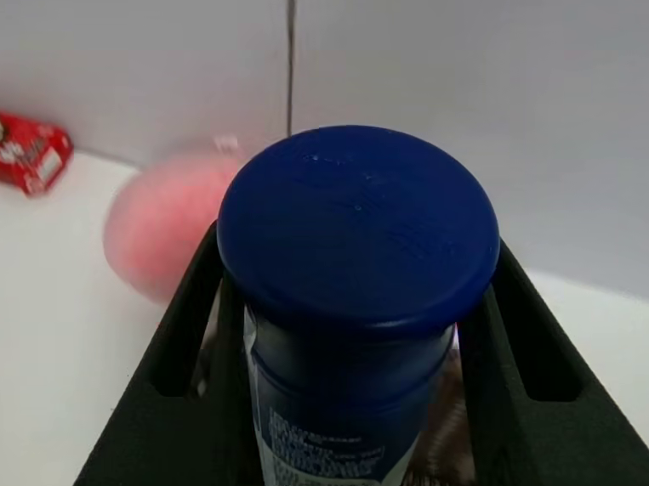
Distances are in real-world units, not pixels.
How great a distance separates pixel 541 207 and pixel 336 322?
0.327 meters

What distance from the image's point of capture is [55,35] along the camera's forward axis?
372 millimetres

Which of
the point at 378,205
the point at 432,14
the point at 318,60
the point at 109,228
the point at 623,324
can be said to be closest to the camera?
the point at 378,205

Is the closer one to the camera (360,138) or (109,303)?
(360,138)

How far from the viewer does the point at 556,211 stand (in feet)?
1.261

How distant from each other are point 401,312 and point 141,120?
374 millimetres

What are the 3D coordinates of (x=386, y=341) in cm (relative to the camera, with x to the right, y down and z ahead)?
(1.1, 1.7, 9.7)

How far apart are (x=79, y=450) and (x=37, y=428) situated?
1.28 inches

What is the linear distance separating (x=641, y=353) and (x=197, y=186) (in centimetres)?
34.4

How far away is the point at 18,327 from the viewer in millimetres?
382

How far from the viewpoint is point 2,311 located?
0.388m

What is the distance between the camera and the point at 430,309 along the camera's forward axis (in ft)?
0.324

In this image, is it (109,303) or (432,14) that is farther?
(109,303)

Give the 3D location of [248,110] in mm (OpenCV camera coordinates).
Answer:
(-53, -92, 382)

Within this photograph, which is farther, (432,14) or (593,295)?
(593,295)

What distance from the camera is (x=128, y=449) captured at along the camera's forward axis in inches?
3.17

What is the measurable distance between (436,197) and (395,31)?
0.707 feet

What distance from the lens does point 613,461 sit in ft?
0.264

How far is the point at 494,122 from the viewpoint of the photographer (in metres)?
0.337

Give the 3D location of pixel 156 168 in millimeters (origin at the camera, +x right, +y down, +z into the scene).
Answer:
(-117, -52, 382)

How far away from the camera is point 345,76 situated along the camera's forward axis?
33.7 cm

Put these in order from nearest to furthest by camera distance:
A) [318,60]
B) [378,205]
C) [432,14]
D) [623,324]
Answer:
[378,205]
[432,14]
[318,60]
[623,324]

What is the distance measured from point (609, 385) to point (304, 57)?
30.9 centimetres
